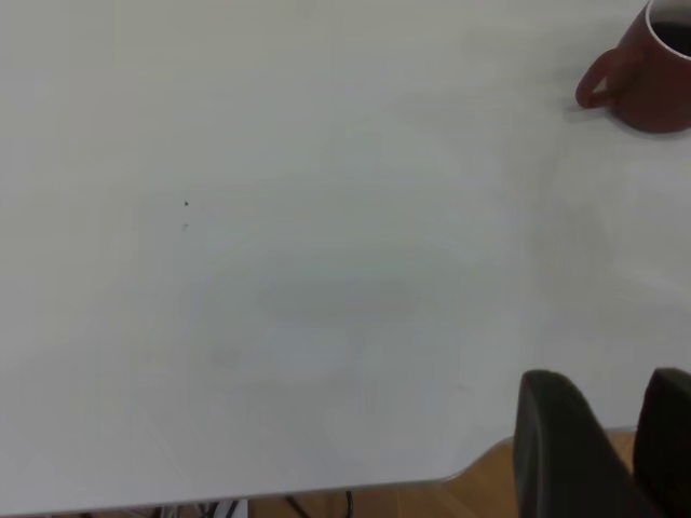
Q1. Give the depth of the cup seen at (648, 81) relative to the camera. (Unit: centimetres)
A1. 52.1

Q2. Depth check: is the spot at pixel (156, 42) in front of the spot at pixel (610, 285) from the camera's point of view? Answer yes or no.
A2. No.

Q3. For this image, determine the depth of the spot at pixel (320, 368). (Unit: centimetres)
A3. 47.9

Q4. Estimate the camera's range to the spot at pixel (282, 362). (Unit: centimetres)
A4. 48.1

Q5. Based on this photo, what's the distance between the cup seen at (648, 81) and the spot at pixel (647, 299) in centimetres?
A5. 17.1

